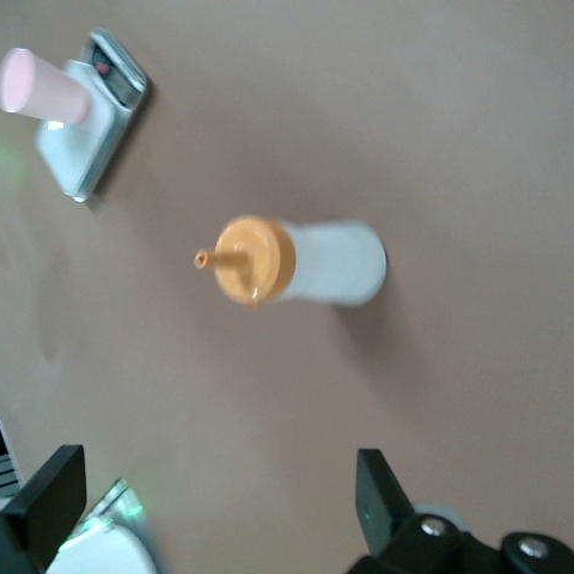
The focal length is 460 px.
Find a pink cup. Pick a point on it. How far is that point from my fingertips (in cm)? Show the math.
Where the fingertips would meet: pixel (224, 457), depth: about 16.4 cm
Pink cup: pixel (32, 89), depth: about 54.4 cm
Forward = object depth - fingertip depth = 54.4 - 16.4 = 38.0 cm
Right of the fingertips: about -25.3 cm
Down from the fingertips: about -29.7 cm
Total distance = sqrt(forward^2 + right^2 + down^2) = sqrt(38.0^2 + (-25.3)^2 + (-29.7)^2) = 54.5 cm
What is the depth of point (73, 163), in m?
0.63
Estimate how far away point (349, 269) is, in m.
0.34
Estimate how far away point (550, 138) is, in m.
0.32
